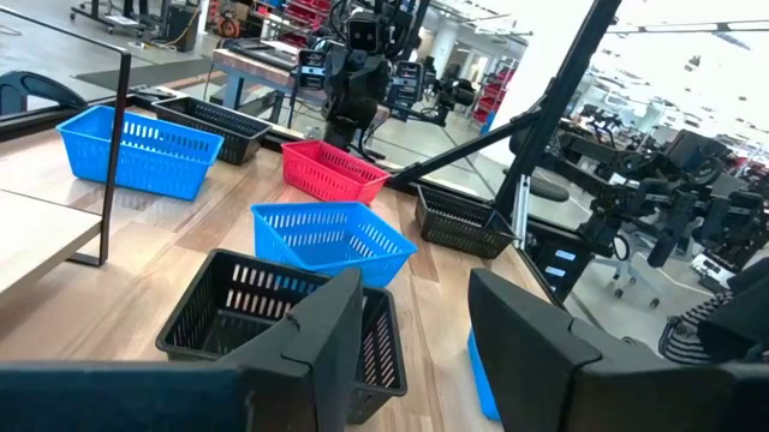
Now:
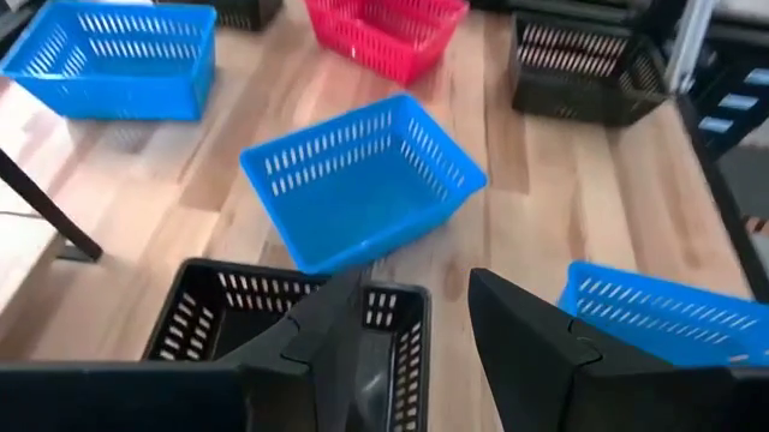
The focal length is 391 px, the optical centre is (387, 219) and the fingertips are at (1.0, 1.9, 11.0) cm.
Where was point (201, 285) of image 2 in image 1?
[218, 273]
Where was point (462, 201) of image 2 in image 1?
[399, 267]
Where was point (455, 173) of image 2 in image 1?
[395, 249]
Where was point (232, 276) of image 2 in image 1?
[246, 269]
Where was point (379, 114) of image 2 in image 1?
[340, 213]
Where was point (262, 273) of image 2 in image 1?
[273, 267]
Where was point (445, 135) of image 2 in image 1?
[389, 227]
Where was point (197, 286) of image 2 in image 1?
[216, 272]
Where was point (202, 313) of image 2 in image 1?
[208, 303]
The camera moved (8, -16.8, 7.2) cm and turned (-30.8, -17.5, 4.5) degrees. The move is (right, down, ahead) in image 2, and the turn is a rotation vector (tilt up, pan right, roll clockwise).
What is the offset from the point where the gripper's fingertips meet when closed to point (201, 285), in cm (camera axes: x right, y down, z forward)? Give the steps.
Same point in image 1: (218, 273)
Lens distortion: small
With the camera's turn undone = (218, 273) rotated by (30.8, 17.5, -4.5) degrees = (339, 65)
Shift in y = 65 - 285 = -220 px
Pixels from centre = 65 - 219 = -154 px
Depth = (focal length * move down - pixels from centre * move ahead) / shift = (391 * (-16.8) - (-154) * 7.2) / (-220) = (-6568.8 - (-1108.8)) / (-220) = -5460 / (-220) = 24.8 cm
Right of the camera = (x - centre x) * depth / focal length = (201 - 387) * 24.8 / 391 = -11.8 cm
Down from the camera = (y - centre y) * depth / focal length = (285 - 219) * 24.8 / 391 = 4.2 cm
From the fingertips = (right, down, depth) - fingertips = (-11.8, 4.2, 24.8) - (1.0, 1.9, 11.0) = (-12.8, 2.3, 13.8) cm
Between the fingers? no
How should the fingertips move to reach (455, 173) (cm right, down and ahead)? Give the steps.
Same point in image 1: (395, 249)
Lens distortion: small
With the camera's turn undone = (395, 249) rotated by (30.8, 17.5, -4.5) degrees = (524, 12)
Shift in y = 12 - 173 = -161 px
Pixels from centre = 12 - 219 = -207 px
Depth = (focal length * move down - pixels from centre * move ahead) / shift = (391 * (-16.8) - (-207) * 7.2) / (-161) = (-6568.8 - (-1490.4)) / (-161) = -5078.4 / (-161) = 31.5 cm
Right of the camera = (x - centre x) * depth / focal length = (455 - 387) * 31.5 / 391 = 5.5 cm
Down from the camera = (y - centre y) * depth / focal length = (173 - 219) * 31.5 / 391 = -3.7 cm
From the fingertips = (right, down, depth) - fingertips = (5.5, -3.7, 31.5) - (1.0, 1.9, 11.0) = (4.5, -5.6, 20.5) cm
Between the fingers? no
